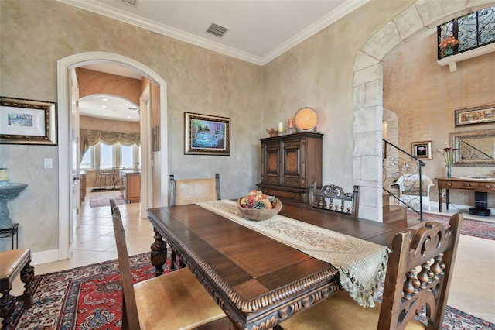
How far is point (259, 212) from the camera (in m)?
1.388
